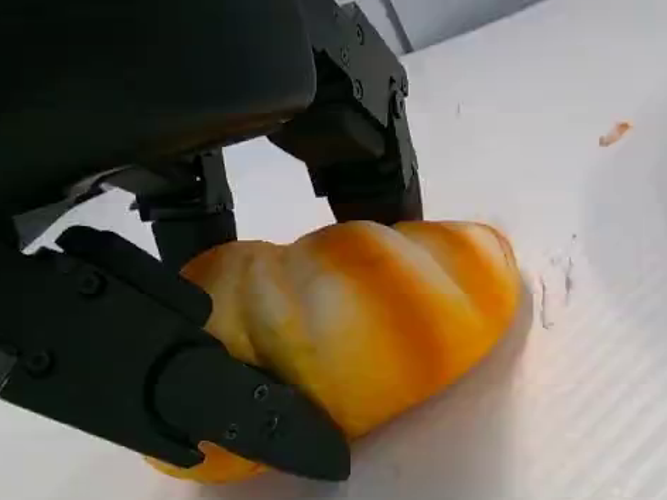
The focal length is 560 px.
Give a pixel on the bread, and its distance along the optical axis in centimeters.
(373, 314), 11.4 cm
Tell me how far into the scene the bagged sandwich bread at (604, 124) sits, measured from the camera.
no bagged sandwich bread in this image
